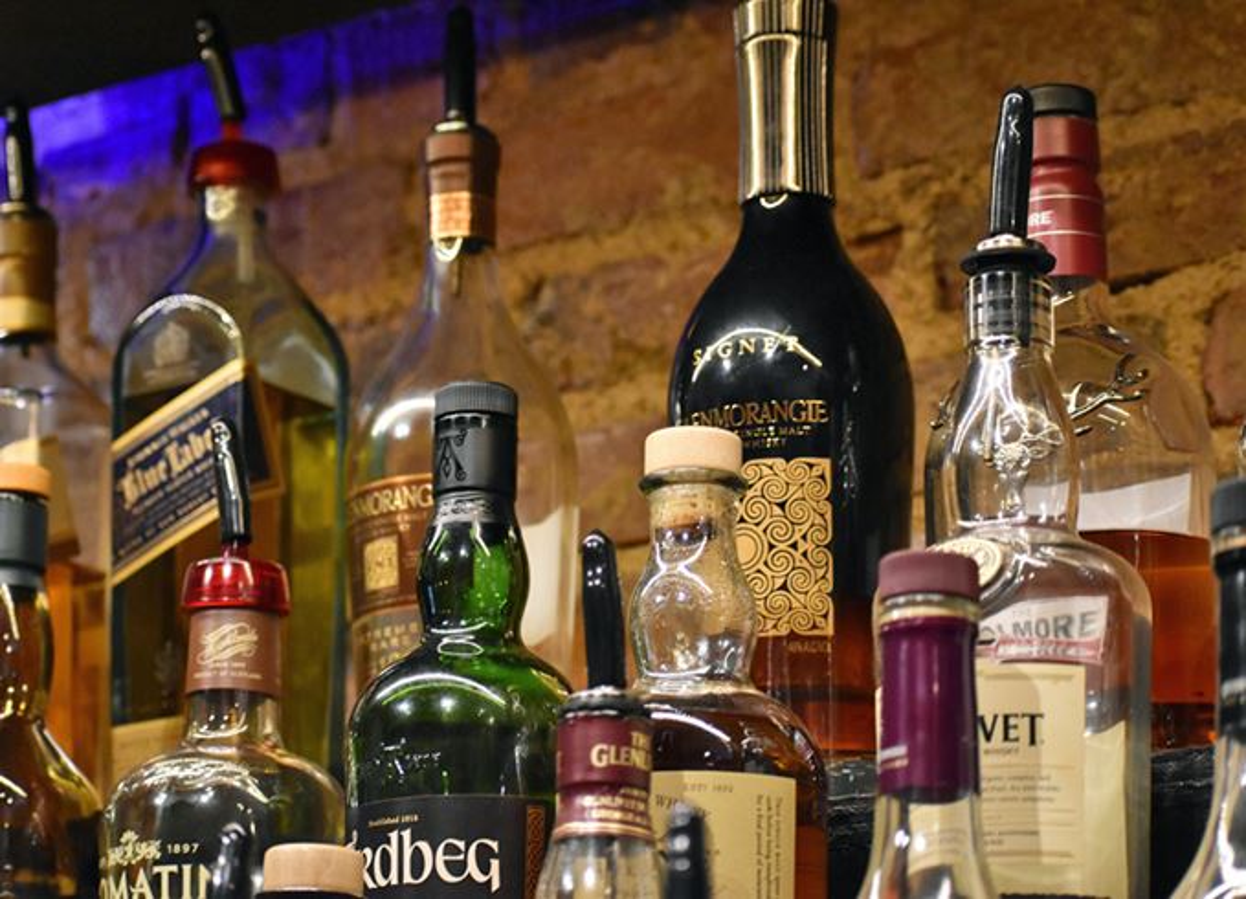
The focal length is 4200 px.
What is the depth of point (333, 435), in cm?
176.0
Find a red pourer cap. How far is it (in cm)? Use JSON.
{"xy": [237, 584], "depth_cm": 153.9}
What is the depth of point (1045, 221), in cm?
155.7
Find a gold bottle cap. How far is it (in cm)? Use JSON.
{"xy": [692, 450], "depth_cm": 144.8}
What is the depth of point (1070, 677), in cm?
138.8
